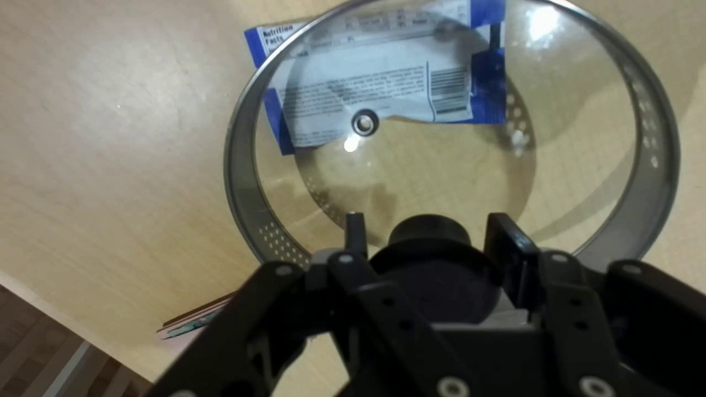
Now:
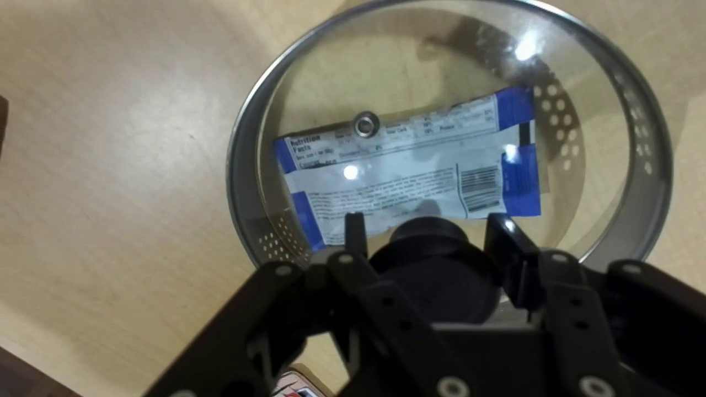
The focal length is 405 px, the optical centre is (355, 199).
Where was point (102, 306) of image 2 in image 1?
[63, 211]
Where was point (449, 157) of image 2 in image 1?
[420, 54]
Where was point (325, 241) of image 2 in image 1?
[294, 143]
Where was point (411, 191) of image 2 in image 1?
[381, 88]
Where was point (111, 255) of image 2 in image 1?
[73, 154]
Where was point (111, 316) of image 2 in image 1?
[73, 223]
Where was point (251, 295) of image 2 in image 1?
on the gripper
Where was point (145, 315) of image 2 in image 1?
[108, 223]
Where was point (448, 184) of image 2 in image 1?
[418, 85]
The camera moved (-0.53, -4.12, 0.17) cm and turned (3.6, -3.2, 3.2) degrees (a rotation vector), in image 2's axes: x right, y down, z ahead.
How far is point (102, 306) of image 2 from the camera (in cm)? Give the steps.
Same point in image 1: (63, 211)
Lens distortion: small
Corrected for the turn = (63, 211) rotated by (-3.6, 3.2, -3.2) degrees = (97, 251)
Shift in y = 251 - 306 = -55 px
Pixels from centre = 251 - 199 = 52 px
Depth = (focal length × move down - pixels from centre × move ahead) / shift = (405 × (-4.12) - 52 × 0.17) / (-55) = (-1668.6 - 8.84) / (-55) = -1677.44 / (-55) = 30.5 cm
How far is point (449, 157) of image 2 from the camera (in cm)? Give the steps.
Same point in image 1: (420, 54)
Lens distortion: small
Corrected for the turn = (420, 54) rotated by (-3.6, 3.2, -3.2) degrees = (434, 77)
Shift in y = 77 - 157 = -80 px
Pixels from centre = 77 - 199 = -122 px
Depth = (focal length × move down - pixels from centre × move ahead) / shift = (405 × (-4.12) - (-122) × 0.17) / (-80) = (-1668.6 - (-20.74)) / (-80) = -1647.86 / (-80) = 20.6 cm
